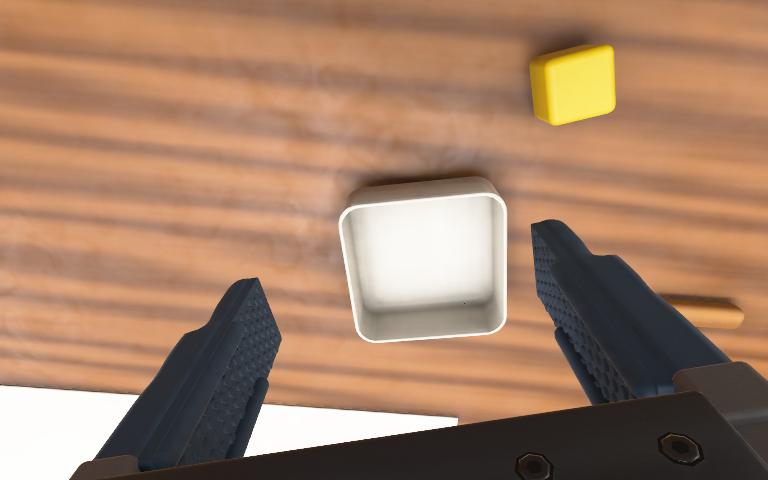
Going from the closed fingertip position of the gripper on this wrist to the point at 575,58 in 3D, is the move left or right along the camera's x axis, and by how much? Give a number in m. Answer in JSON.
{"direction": "right", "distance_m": 0.122}

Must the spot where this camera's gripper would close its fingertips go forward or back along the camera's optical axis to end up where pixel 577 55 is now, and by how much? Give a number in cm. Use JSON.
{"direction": "forward", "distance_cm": 13.1}

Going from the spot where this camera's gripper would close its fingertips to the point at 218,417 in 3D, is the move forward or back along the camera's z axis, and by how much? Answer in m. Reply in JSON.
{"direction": "back", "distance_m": 0.043}

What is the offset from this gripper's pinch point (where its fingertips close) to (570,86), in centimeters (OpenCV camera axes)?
(12.2, -12.0, 13.8)

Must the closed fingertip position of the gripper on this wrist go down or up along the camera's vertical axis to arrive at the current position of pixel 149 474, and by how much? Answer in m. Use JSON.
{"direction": "down", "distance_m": 0.021}

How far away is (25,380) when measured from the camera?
1.555 ft

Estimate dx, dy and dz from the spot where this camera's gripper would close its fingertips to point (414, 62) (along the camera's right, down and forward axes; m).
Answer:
(0.019, -0.153, 0.177)

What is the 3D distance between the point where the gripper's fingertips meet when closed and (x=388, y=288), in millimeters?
258

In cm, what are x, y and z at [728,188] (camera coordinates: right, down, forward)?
(29.2, -4.4, 36.3)

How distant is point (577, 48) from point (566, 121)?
52 millimetres

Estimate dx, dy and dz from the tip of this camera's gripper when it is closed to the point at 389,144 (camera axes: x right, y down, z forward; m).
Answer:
(0.000, -0.095, 0.203)

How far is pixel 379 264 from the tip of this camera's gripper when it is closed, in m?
0.246

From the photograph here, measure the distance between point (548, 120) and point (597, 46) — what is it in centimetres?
5.4

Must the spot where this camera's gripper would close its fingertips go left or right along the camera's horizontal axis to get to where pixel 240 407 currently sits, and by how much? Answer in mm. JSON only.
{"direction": "left", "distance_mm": 46}

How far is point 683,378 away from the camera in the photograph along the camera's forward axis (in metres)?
0.072

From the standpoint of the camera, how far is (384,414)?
0.474m

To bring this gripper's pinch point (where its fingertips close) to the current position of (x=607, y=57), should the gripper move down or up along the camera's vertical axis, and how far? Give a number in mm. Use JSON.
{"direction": "up", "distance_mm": 136}

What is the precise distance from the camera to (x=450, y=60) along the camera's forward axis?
32.8cm

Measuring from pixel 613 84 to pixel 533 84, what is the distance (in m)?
0.055

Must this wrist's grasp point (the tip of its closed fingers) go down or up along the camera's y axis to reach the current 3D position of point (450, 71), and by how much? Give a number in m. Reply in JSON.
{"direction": "up", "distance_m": 0.146}
